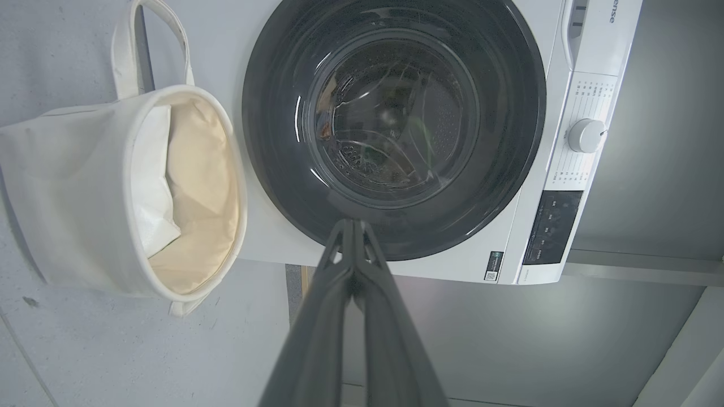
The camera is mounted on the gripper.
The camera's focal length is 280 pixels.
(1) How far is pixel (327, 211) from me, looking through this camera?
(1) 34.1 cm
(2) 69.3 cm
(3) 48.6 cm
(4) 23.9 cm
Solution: (3)
